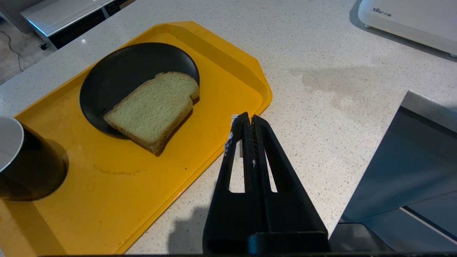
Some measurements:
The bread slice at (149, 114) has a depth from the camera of 341 mm.
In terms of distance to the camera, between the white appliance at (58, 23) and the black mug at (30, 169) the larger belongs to the white appliance.
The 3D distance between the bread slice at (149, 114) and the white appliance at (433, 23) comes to 508 mm.
